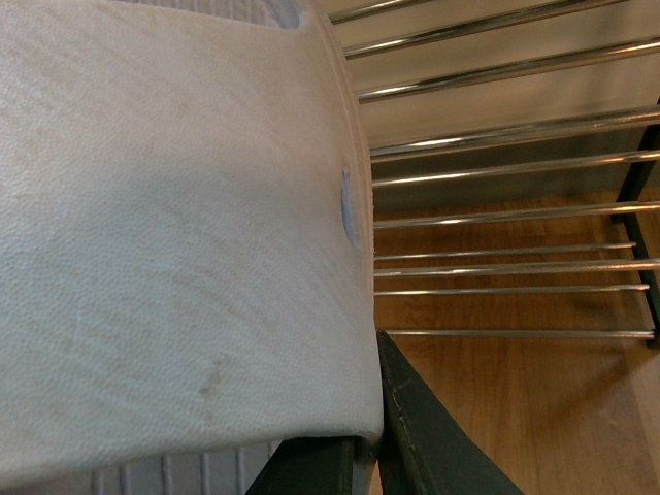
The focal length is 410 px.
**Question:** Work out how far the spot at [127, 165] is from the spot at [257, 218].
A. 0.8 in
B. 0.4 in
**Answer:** A

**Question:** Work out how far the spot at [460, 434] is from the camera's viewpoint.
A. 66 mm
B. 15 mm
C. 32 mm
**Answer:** A

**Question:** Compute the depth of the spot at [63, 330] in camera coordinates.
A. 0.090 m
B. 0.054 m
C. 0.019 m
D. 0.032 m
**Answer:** B

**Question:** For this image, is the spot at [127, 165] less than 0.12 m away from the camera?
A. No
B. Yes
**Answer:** B

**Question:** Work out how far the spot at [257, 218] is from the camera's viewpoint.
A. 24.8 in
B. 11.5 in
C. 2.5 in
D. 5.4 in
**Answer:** C

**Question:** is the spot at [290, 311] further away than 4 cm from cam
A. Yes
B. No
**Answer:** A

